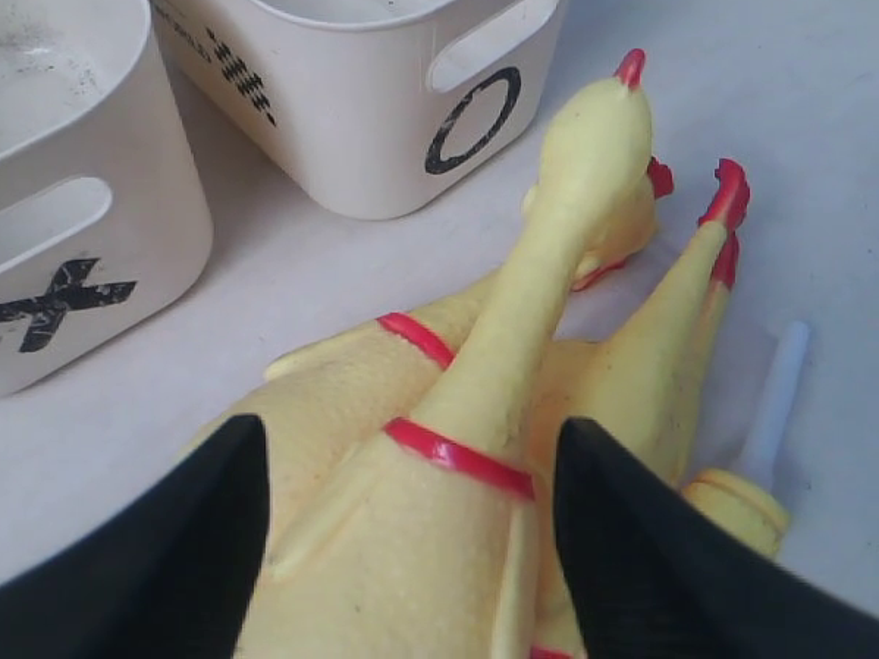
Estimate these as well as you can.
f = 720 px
Q1. Hey, is the yellow rubber chicken at (407,559) within 20 centimetres of your fingertips right now? Write 1 for yes and 0 for no.
A1. 1

